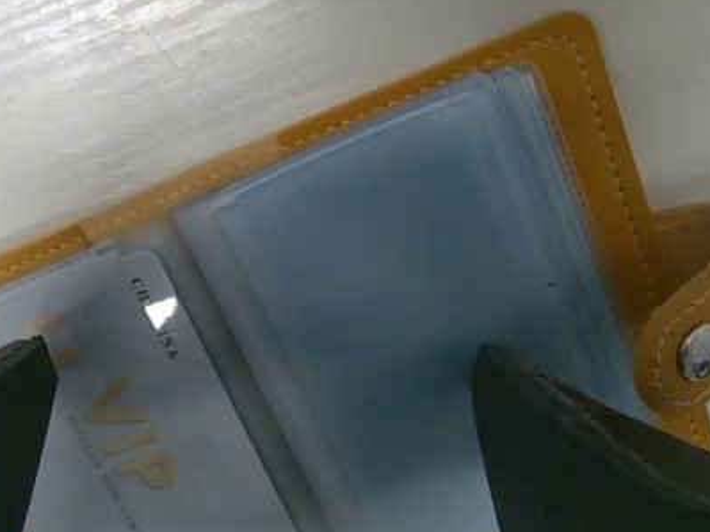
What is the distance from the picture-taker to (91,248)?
15.2cm

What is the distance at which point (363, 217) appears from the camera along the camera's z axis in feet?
0.468

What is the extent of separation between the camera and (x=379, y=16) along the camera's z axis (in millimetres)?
138

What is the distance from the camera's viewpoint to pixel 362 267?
146 millimetres

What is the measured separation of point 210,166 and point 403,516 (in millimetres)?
83

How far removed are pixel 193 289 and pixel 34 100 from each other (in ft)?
0.156

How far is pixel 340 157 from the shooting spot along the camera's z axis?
0.139m

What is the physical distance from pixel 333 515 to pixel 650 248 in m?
0.084

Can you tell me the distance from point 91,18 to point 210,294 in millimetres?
56

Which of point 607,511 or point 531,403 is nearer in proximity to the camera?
point 607,511

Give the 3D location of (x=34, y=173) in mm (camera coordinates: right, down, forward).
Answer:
(-64, -19, 149)

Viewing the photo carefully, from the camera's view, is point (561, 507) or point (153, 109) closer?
point (561, 507)

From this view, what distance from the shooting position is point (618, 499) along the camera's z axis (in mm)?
86

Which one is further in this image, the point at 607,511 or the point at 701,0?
the point at 701,0

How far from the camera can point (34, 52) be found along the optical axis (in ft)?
0.462

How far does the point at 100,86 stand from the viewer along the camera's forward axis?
0.469 ft

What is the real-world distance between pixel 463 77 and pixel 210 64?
0.046 meters

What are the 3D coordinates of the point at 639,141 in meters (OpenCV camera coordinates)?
(0.052, -0.023, 0.146)

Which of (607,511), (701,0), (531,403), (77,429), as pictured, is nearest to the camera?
(607,511)

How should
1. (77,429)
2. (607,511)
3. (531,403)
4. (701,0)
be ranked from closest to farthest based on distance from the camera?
(607,511), (531,403), (701,0), (77,429)

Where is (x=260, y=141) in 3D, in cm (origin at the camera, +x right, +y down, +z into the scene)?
(-1.8, -2.4, 14.6)

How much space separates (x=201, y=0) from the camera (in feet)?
0.451

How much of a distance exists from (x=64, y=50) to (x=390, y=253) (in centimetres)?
7.2
